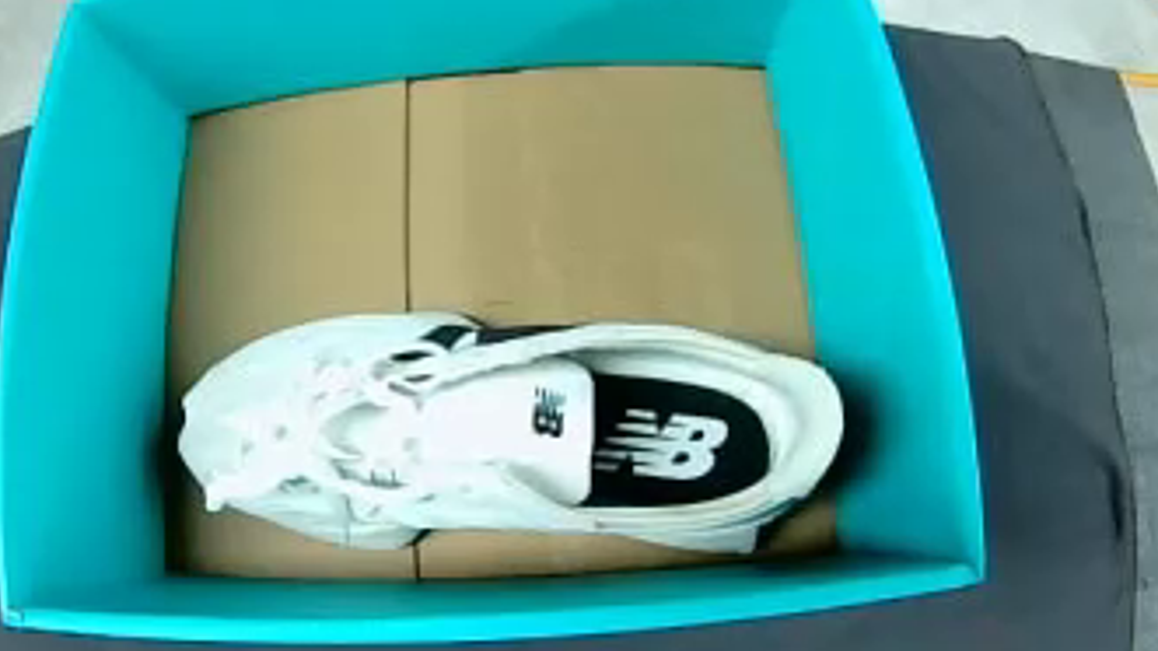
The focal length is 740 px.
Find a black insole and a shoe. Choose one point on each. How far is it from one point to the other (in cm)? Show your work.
Black insole: at (676, 442), depth ≈ 31.3 cm
Shoe: at (348, 428), depth ≈ 28.2 cm
Offset across the image ≈ 13.4 cm
Depth offset = 31.3 - 28.2 = 3.1 cm
Total distance = √(offset across the image² + depth offset²) = √(13.4² + 3.1²) = 13.8 cm
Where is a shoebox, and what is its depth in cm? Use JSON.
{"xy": [620, 103], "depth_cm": 38.3}
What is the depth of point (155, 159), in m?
0.354
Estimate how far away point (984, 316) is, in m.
0.370
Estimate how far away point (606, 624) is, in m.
0.220
